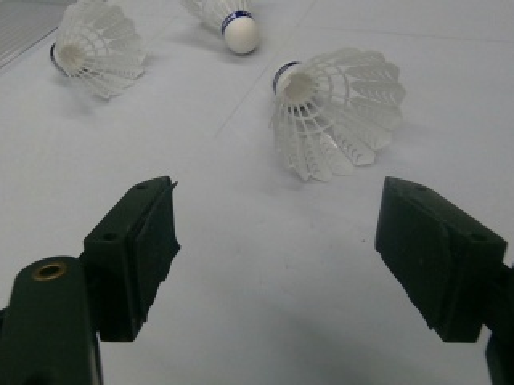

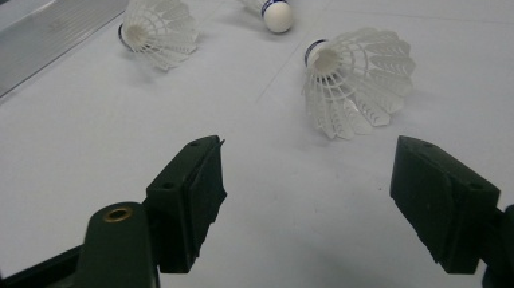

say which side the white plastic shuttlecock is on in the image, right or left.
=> right
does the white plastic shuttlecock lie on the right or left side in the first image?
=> right
